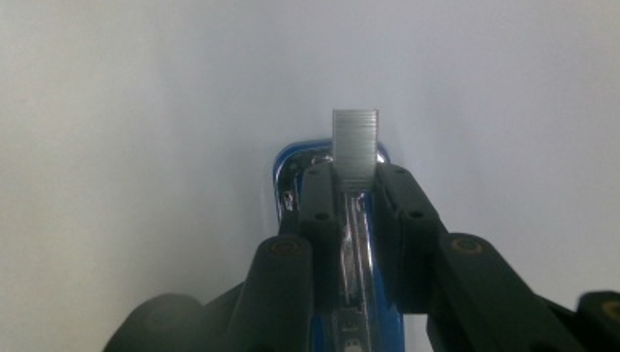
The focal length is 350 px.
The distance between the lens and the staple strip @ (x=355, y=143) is 9.9cm.
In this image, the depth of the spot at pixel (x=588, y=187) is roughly 17.1cm.
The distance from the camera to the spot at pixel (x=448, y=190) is 17.4cm.
